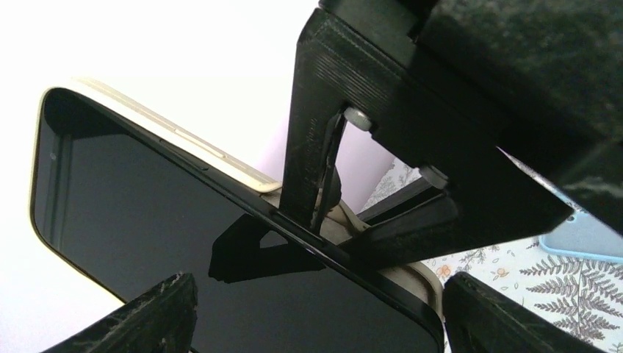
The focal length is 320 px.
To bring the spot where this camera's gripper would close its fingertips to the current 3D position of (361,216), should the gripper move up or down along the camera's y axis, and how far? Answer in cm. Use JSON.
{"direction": "up", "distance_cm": 2.0}

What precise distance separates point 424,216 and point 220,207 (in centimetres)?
5.7

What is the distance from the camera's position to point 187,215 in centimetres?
9.9

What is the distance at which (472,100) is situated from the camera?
0.185 feet

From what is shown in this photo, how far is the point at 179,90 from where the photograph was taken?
38.8 cm

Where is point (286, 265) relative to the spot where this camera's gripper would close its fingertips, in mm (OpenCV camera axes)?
(-10, -8, -2)

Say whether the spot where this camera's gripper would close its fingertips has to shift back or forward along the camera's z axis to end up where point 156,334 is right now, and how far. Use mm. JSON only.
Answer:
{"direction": "back", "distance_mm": 21}

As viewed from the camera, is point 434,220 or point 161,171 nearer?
point 434,220

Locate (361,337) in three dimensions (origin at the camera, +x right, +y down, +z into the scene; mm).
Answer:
(14, 47, 92)

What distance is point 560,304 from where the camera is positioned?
0.309 m

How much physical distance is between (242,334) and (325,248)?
0.049 m

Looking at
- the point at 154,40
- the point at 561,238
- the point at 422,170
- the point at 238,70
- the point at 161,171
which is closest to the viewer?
the point at 422,170

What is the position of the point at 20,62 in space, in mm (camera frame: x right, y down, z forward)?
(-283, -109, 305)

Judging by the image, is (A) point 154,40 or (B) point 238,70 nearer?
(A) point 154,40

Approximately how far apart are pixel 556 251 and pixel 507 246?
0.049 metres

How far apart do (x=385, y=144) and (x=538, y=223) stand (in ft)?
0.113

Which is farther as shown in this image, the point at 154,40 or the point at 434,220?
the point at 154,40

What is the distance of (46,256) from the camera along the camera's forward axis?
1.150 feet

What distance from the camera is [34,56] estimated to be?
310mm

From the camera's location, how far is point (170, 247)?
4.21 inches

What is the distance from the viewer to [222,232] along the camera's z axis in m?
0.097

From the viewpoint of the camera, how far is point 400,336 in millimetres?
88

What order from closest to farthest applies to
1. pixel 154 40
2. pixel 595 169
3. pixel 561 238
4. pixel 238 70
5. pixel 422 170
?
pixel 595 169, pixel 422 170, pixel 561 238, pixel 154 40, pixel 238 70

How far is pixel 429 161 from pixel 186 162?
0.221 ft

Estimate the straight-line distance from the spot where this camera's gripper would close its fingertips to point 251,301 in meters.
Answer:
0.024

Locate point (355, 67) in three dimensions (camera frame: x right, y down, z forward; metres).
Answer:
(0.008, -0.021, 0.062)

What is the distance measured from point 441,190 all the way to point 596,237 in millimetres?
361
